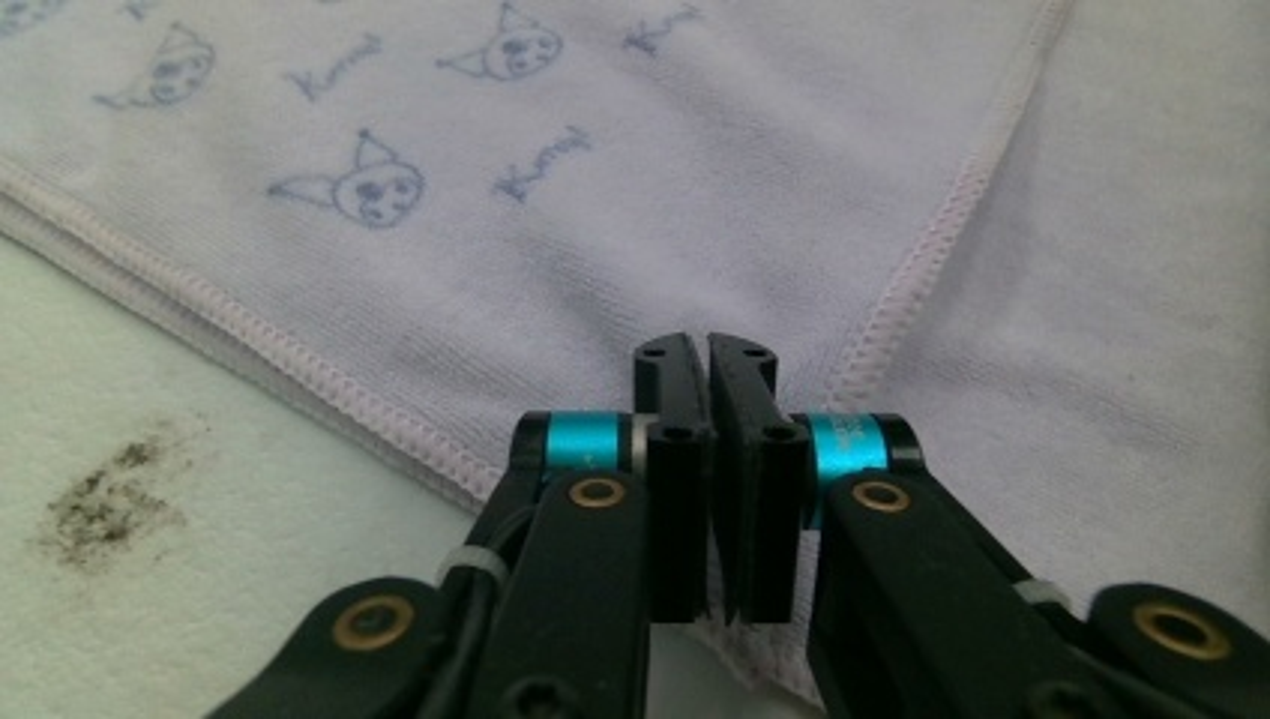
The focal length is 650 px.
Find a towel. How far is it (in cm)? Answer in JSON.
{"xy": [417, 199], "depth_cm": 14.0}
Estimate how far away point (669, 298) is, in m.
0.13
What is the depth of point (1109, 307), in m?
0.14
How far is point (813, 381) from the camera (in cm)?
11.5
